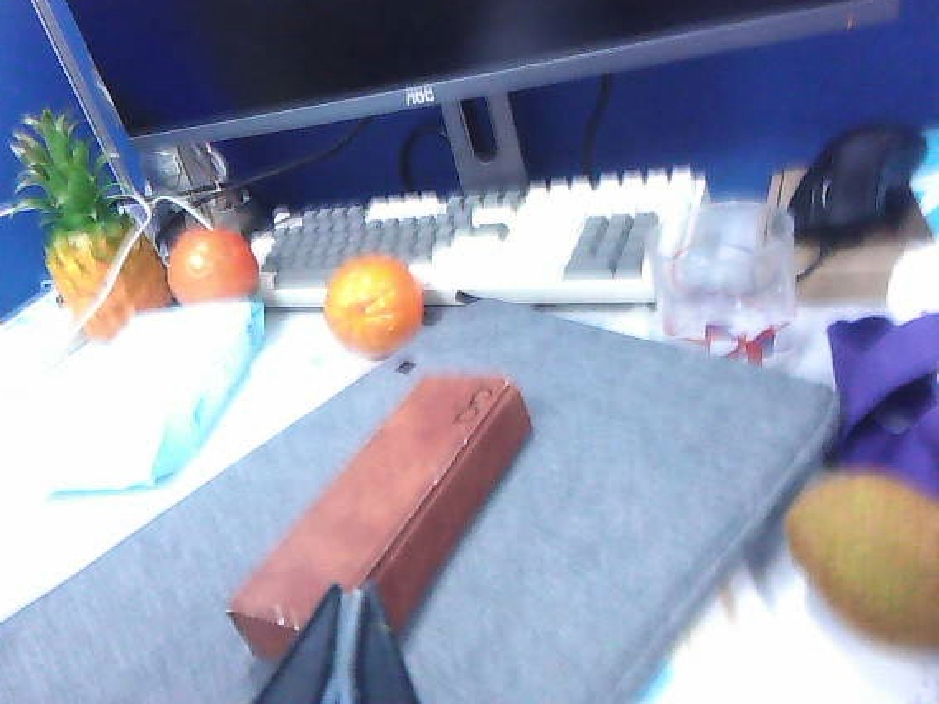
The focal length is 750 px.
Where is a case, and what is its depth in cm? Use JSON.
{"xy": [393, 506], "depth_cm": 32.6}
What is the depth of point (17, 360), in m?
0.714
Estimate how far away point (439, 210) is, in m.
0.687
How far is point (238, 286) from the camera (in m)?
0.655
